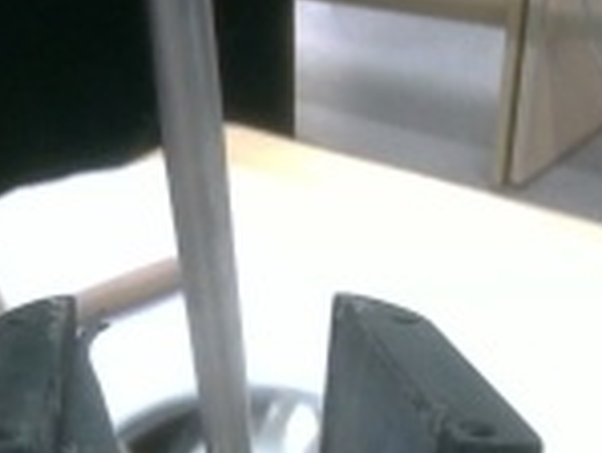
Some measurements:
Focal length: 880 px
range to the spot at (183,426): 38.0 cm
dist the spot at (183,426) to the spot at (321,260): 16.0 cm
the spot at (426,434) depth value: 7.8 cm
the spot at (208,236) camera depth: 28.2 cm
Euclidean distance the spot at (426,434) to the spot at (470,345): 37.2 cm
